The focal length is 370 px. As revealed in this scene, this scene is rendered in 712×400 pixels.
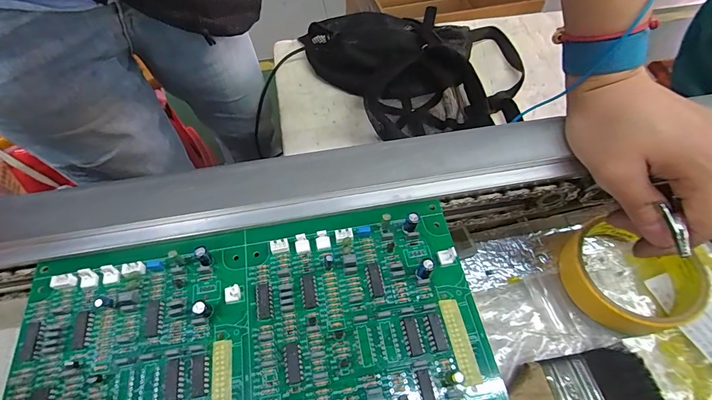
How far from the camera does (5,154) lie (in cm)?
61.7

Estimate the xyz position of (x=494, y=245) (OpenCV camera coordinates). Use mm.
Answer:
(117, 38, 321)

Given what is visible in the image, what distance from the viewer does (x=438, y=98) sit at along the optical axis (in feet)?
1.951

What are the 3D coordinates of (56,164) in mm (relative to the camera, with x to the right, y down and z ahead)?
(-388, -46, 469)

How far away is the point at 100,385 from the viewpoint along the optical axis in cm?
18.4

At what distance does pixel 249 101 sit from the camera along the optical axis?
633mm

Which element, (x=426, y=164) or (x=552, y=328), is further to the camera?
(x=552, y=328)

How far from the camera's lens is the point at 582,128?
23.7 centimetres

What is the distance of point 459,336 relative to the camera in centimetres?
19.9

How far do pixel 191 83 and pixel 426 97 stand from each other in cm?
35.8

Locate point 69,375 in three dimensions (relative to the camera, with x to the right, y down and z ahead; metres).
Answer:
(-0.145, 0.089, 0.184)

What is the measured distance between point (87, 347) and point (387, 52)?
54.2 cm

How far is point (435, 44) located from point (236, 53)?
0.309 meters

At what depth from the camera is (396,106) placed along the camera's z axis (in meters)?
0.615

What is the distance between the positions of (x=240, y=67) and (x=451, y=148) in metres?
0.445

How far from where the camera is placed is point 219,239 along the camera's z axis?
0.738ft

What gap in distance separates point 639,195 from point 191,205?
0.271 meters

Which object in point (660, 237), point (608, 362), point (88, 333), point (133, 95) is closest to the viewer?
point (88, 333)

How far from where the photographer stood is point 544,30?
713mm

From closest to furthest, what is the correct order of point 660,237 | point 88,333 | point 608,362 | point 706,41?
point 88,333, point 660,237, point 608,362, point 706,41

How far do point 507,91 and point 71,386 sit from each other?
2.076 ft

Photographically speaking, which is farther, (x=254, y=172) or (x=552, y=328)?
(x=552, y=328)

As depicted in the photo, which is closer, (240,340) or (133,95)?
(240,340)
